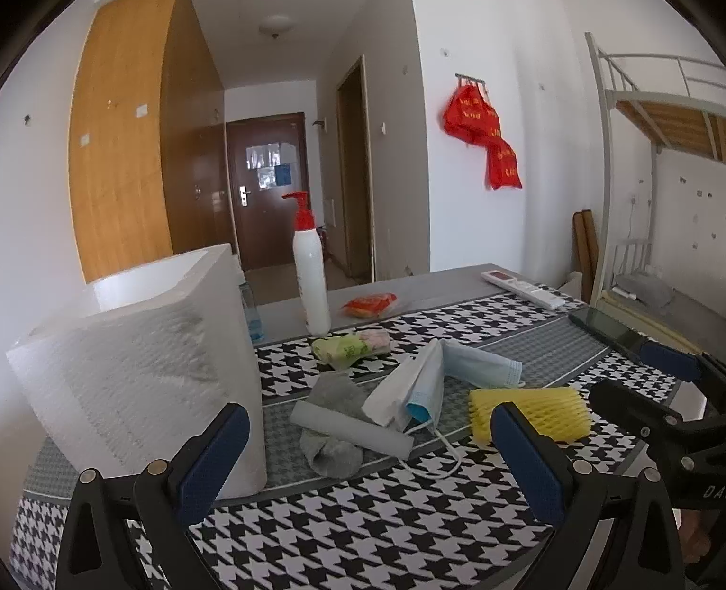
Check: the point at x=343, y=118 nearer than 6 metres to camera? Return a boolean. true
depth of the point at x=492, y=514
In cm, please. around 14.4 centimetres
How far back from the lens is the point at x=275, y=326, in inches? around 17.5 inches
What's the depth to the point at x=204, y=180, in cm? around 194.5 centimetres
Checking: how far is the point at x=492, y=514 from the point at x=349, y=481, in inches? around 4.3 inches
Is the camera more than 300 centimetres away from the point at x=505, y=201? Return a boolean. false
